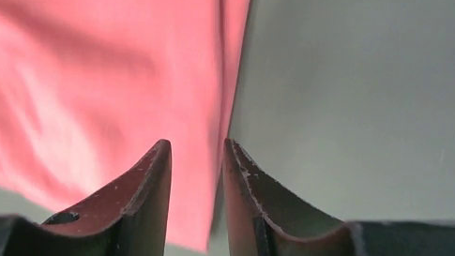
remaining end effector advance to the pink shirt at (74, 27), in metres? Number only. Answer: 0.088
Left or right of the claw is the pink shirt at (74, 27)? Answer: left
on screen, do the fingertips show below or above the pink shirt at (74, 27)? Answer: below
